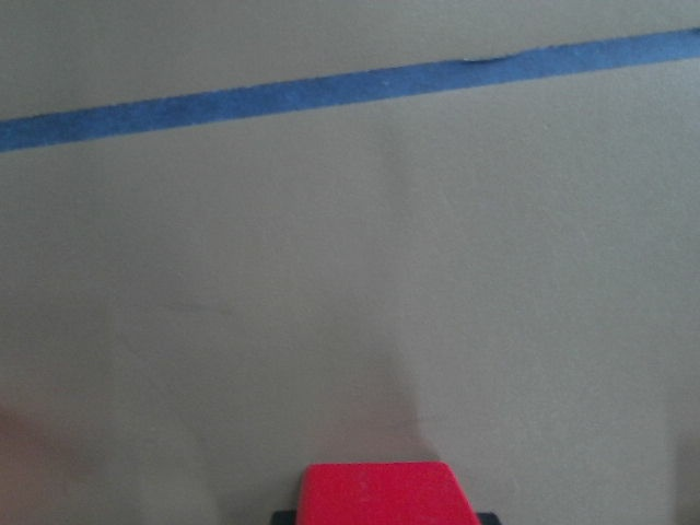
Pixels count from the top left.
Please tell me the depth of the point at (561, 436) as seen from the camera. Approximately 17.8 cm
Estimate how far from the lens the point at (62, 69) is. Approximately 16.5 cm
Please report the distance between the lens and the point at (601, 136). Approximately 17.7 cm
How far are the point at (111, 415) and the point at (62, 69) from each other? Approximately 11.4 cm
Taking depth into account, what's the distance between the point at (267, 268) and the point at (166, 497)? Approximately 8.4 cm
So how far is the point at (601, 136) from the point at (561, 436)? Approximately 10.6 cm
